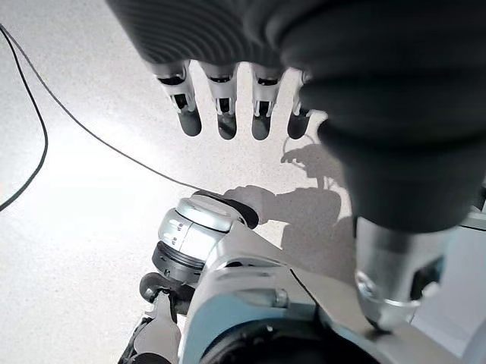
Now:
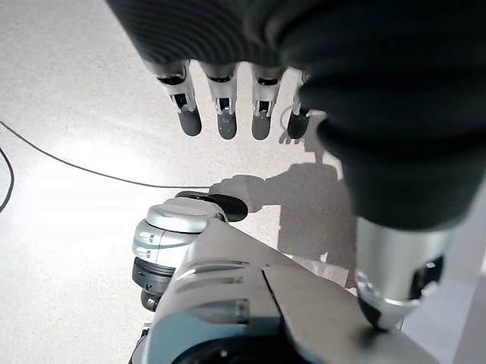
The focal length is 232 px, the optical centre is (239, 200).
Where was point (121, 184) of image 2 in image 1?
[145, 173]
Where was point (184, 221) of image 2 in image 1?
[211, 217]
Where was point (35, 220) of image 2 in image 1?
[56, 190]
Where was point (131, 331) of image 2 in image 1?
[122, 318]
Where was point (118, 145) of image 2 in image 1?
[150, 136]
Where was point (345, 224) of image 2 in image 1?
[348, 254]
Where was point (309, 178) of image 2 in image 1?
[321, 203]
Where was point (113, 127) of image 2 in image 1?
[149, 118]
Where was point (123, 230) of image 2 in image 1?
[137, 216]
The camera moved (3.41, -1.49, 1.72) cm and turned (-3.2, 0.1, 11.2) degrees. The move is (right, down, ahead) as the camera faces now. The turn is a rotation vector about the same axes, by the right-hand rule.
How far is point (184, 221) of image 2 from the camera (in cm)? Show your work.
In image 1: (211, 217)
Lens distortion: small
Without the rotation = (211, 217) rotated by (3.2, -0.1, -11.2) degrees = (213, 209)
Parallax in x = 213 - 184 = 29 px
Pixels from centre = 213 - 239 = -26 px
Depth = (focal length * move right - pixels from centre * move ahead) / parallax = (232 * 3.41 - (-26) * 1.72) / 29 = (791.12 - (-44.72)) / 29 = 835.84 / 29 = 28.8 cm
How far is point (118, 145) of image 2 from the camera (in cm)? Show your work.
In image 1: (150, 136)
Lens distortion: small
Without the rotation = (150, 136) rotated by (3.2, -0.1, -11.2) degrees = (136, 141)
Parallax in x = 136 - 118 = 18 px
Pixels from centre = 136 - 239 = -103 px
Depth = (focal length * move right - pixels from centre * move ahead) / parallax = (232 * 3.41 - (-103) * 1.72) / 18 = (791.12 - (-177.16)) / 18 = 968.28 / 18 = 53.8 cm
